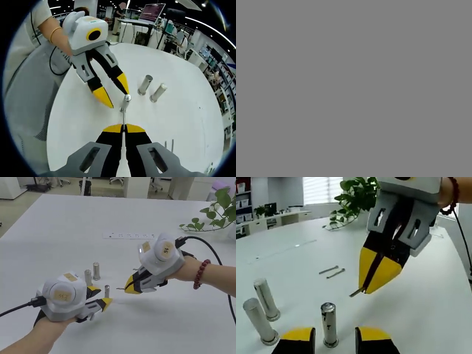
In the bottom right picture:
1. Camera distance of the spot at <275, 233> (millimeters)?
682 mm
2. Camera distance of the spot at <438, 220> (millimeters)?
1811 mm
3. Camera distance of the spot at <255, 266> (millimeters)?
301 mm
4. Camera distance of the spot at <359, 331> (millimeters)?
97 mm
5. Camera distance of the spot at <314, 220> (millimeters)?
1156 mm
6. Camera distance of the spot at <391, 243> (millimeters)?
140 mm
